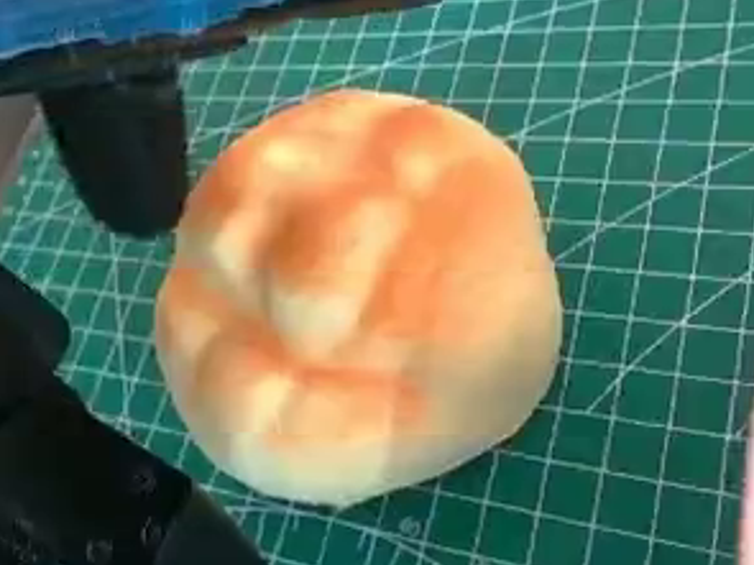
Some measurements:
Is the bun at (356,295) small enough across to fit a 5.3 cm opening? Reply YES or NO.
NO.
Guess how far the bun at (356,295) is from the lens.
Maybe 16.5 cm.
